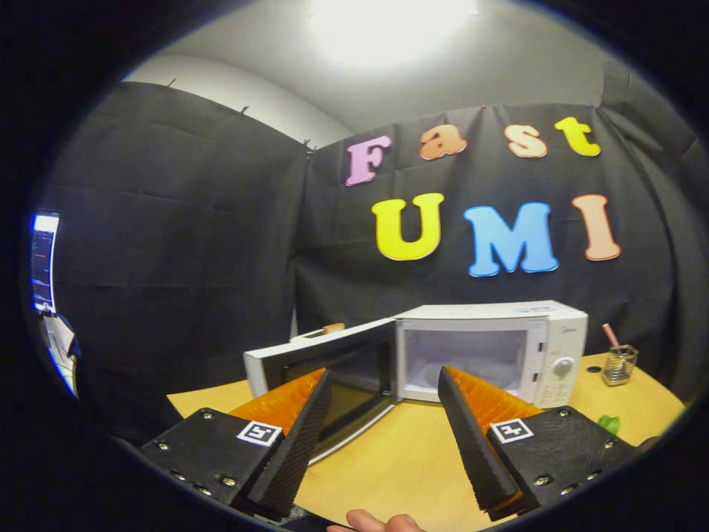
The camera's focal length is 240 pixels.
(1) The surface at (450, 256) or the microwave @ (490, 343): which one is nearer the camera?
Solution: the microwave @ (490, 343)
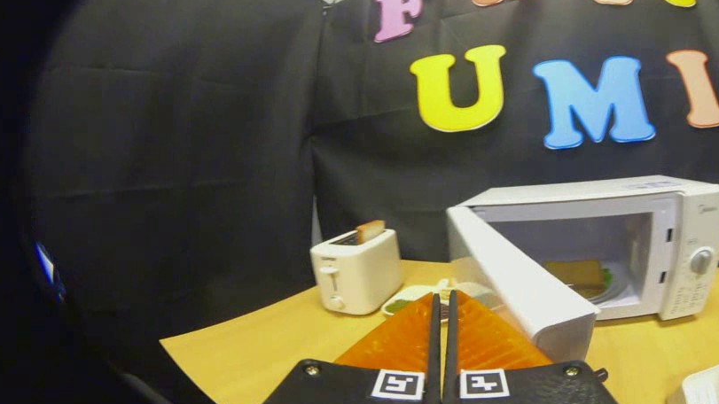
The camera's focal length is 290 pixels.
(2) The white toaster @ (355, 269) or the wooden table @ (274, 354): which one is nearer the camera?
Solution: the wooden table
